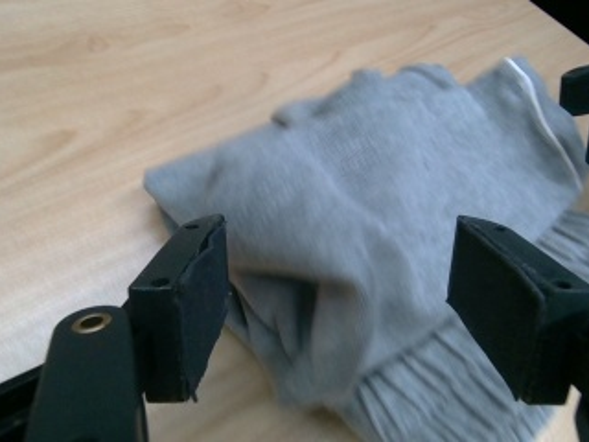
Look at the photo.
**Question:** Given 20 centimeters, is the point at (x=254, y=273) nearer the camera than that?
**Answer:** yes

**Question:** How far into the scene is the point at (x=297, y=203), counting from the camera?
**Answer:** 13.4 centimeters

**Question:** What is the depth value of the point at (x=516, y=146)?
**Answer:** 19.4 centimeters

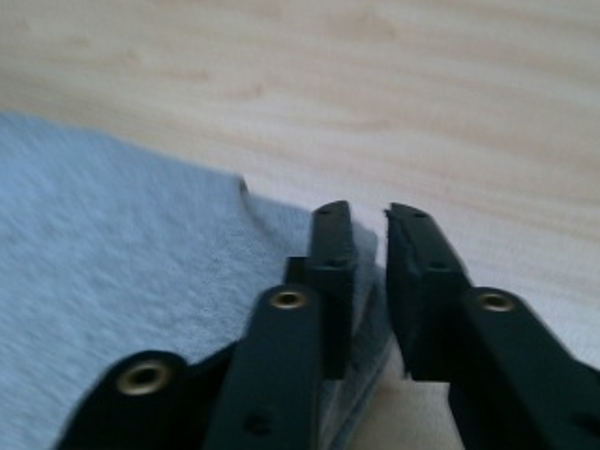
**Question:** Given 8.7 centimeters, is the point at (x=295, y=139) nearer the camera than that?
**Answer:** no

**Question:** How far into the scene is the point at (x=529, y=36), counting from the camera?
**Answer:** 19.5 centimeters

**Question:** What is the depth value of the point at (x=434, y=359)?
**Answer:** 7.8 centimeters

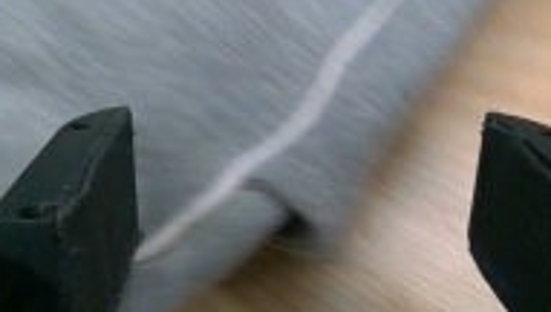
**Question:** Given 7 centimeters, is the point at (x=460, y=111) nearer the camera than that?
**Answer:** no

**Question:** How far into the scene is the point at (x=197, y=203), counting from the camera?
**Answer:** 12.2 centimeters

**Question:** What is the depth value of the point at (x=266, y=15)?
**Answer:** 15.8 centimeters

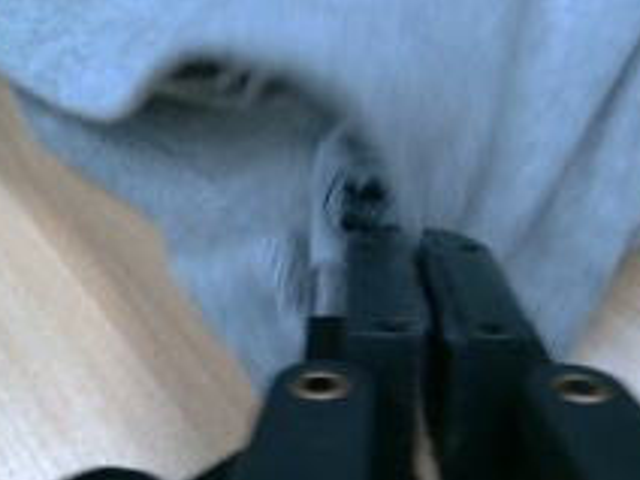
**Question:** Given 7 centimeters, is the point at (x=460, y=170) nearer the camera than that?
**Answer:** no

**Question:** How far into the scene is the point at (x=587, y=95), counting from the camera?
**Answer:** 13.8 centimeters

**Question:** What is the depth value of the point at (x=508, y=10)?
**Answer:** 14.1 centimeters

